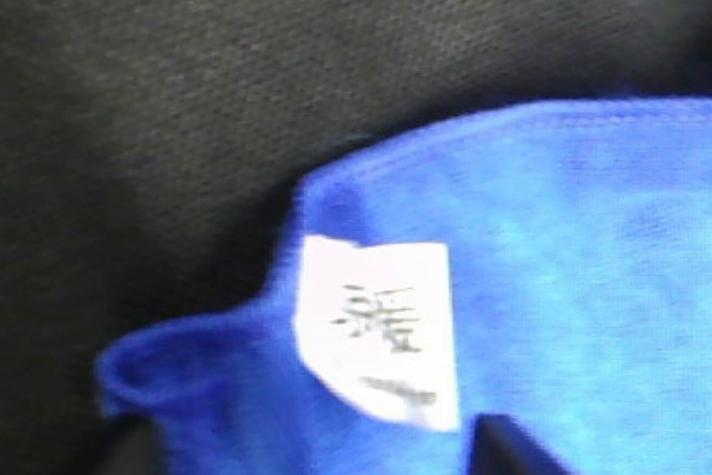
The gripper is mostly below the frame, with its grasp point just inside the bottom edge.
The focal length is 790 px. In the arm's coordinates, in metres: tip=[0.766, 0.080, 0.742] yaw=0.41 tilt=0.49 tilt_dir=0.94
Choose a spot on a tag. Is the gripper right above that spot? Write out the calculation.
Tag: at (381, 332)
Going straight down, the gripper lands at: (309, 473)
Offset right in the picture ≈ 0.013 m
Offset up in the picture ≈ 0.019 m
Picture right, in the arm's axes = (cos(yaw), sin(yaw)) = (cos(0.41), sin(0.41)) = (0.917, 0.399)
Picture up, in the arm's axes = (-sin(yaw), cos(yaw)) = (-0.399, 0.917)
Move = offset right × picture right + offset up × picture up = 0.013 × (0.917, 0.399) + 0.019 × (-0.399, 0.917) = (0.004, 0.023) m
Goal = tip + move = (0.766, 0.080) + (0.004, 0.023) = (0.770, 0.103) m
Length of the move = √(0.004² + 0.023²) = 0.023 m
Lined up (within 0.02 m)? 0.023 ≥ 0.02, so no
